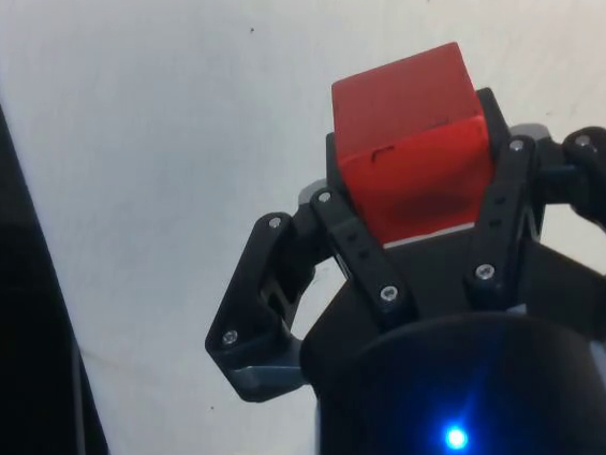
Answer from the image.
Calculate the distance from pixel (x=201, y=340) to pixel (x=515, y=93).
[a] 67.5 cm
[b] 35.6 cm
[b] 35.6 cm
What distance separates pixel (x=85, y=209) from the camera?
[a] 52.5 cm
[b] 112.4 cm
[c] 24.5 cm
[a] 52.5 cm
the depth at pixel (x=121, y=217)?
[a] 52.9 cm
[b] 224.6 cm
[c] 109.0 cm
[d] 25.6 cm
[a] 52.9 cm
